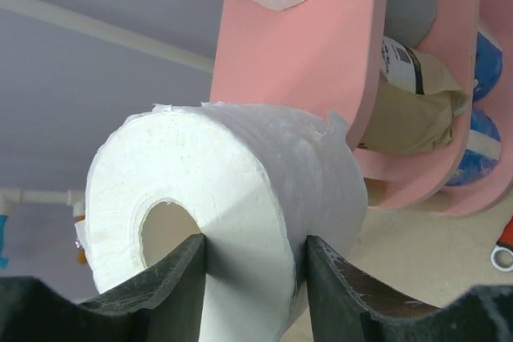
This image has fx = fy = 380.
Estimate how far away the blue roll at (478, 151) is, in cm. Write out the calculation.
True size ~ 8.2 cm
Opposite edges: (468, 183), (490, 119)
Size in the image = sqrt((490 - 468)**2 + (183 - 119)**2) = 68 px
Depth = focal length * true size / size in the image = 380 * 8.2 / 68 = 45.8 cm
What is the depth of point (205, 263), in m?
0.14
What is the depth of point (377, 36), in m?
0.25
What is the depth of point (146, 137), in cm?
14.8
